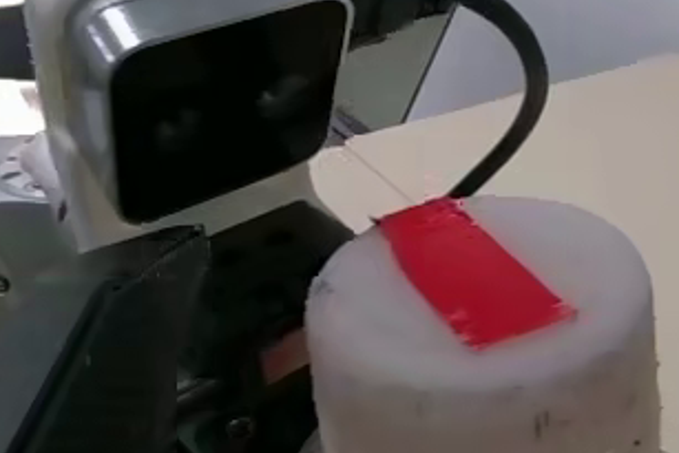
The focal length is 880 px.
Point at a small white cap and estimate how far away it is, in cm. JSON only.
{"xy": [509, 451], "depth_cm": 8.4}
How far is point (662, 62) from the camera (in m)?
0.88
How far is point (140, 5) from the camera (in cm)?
12.7
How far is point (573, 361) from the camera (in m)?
0.09
